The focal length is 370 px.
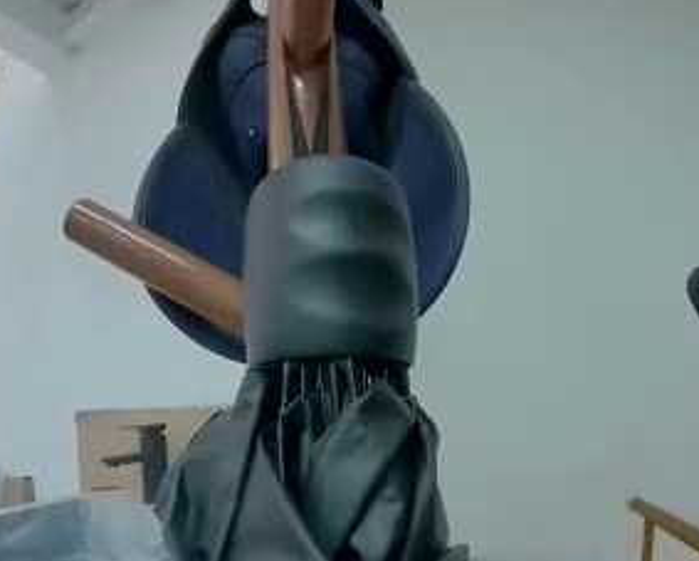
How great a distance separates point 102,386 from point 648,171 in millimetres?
1691

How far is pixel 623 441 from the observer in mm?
727

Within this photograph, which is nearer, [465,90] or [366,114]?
[366,114]

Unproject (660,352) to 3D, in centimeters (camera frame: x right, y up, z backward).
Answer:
(77.8, -13.4, -78.0)

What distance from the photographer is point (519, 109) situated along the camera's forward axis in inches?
43.13

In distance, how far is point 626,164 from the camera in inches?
37.71

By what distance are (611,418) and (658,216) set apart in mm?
565

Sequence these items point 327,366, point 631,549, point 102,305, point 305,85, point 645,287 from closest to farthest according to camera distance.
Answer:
point 327,366 < point 305,85 < point 631,549 < point 645,287 < point 102,305

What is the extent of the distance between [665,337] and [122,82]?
80.06 inches

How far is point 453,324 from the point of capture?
95.6 cm

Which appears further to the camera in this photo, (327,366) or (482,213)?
(482,213)

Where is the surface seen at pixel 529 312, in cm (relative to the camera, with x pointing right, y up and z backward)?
(45.8, -6.7, -91.1)

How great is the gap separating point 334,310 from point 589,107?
1312 millimetres

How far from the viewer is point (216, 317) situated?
13.3 cm

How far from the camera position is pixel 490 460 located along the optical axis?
80.7cm

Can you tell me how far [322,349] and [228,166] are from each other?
0.560 feet

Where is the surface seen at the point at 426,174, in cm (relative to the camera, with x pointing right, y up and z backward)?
(3.3, 4.6, -16.4)

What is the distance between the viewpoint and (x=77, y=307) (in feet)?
3.54

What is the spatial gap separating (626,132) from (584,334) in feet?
2.09

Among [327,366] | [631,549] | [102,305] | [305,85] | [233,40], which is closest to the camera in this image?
[327,366]

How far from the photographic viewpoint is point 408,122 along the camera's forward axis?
18.8 cm

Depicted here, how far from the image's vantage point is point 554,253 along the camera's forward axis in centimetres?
94.1

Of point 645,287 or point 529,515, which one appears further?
point 645,287
